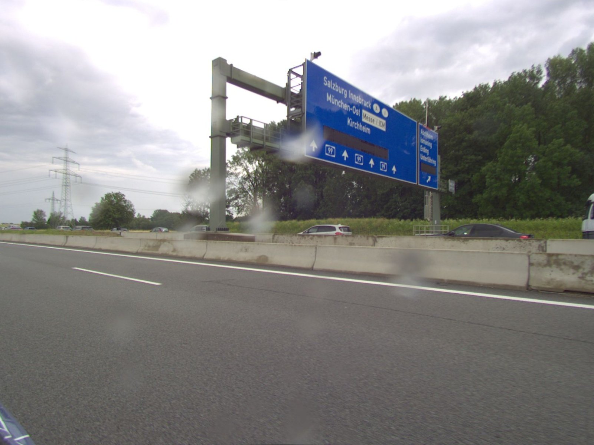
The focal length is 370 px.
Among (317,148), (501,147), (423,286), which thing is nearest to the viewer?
(423,286)

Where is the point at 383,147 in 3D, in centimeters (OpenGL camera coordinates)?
(677, 570, -2921)

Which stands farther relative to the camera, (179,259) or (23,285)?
(179,259)

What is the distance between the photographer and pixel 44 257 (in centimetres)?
1799

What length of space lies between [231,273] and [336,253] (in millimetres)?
3386

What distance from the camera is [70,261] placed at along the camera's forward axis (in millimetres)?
16256

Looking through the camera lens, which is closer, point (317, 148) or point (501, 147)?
point (317, 148)

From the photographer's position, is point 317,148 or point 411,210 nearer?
point 317,148

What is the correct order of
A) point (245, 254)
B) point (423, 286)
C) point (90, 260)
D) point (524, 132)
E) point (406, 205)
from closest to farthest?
point (423, 286) < point (245, 254) < point (90, 260) < point (524, 132) < point (406, 205)

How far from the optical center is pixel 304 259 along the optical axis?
12581mm

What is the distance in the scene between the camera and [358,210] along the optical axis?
79.0m

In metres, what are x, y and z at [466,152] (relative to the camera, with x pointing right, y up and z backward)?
(30.11, 12.02, -66.91)

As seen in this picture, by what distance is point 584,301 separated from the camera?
4.51m

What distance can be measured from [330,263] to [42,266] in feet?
36.9

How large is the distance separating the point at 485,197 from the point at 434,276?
189ft

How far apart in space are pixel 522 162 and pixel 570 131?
25.8 feet

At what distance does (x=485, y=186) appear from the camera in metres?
72.5

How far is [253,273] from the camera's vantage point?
11.7m

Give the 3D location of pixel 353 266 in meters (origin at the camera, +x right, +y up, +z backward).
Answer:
(1.70, -1.31, -11.26)

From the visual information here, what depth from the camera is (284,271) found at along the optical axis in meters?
12.1

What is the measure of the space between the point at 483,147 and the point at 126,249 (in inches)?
2576

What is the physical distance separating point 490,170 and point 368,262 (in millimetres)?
57578

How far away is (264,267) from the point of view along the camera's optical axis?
1316 centimetres
